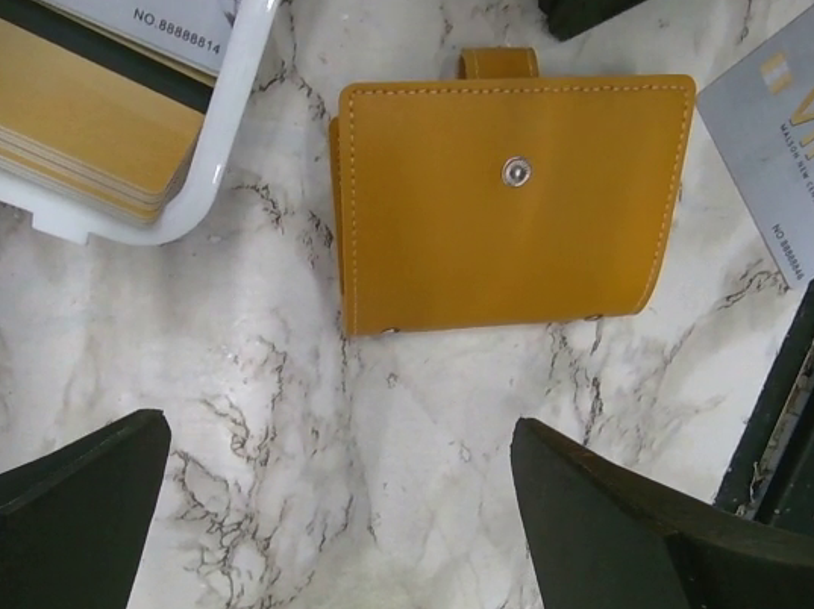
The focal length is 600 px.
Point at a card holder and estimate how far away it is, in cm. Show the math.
Location: (504, 194)
Opposite edges: (336, 198), (679, 174)
Apparent span = √((679 - 336)² + (198 - 174)²) = 344 px
Physical span ≈ 10.5 cm
Depth = focal length · physical span / apparent span = 600 · 10.5 / 344 = 18.3 cm
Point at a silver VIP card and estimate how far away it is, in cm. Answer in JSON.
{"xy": [770, 111], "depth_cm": 20.0}
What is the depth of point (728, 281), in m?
0.220
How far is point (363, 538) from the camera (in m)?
0.245
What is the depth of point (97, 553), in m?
0.111
